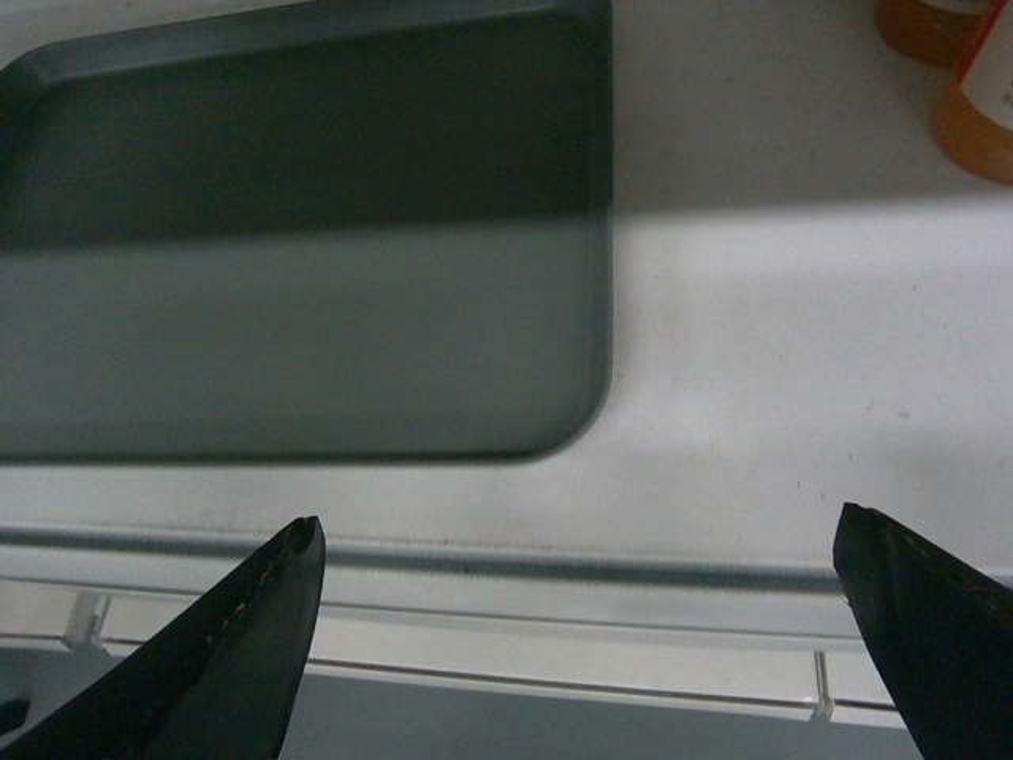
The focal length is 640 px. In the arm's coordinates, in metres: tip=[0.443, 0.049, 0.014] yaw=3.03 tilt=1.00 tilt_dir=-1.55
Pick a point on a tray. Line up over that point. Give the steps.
Tray: pixel (303, 255)
Going straight down, the gripper lands at: (620, 615)
Offset right in the image ≈ -0.126 m
Offset up in the image ≈ 0.146 m
Image right, in the arm's axes = (cos(yaw), sin(yaw)) = (cos(3.03), sin(3.03)) = (-0.994, 0.111)
Image up, in the arm's axes = (-sin(yaw), cos(yaw)) = (-0.111, -0.994)
Move = offset right × image right + offset up × image up = -0.126 × (-0.994, 0.111) + 0.146 × (-0.111, -0.994) = (0.109, -0.159) m
Goal = tip + move = (0.443, 0.049) + (0.109, -0.159) = (0.552, -0.110) m
Distance to move = √(0.109² + (-0.159)²) = 0.193 m
Already lined up (within 0.02 m)? 0.193 ≥ 0.02, so no
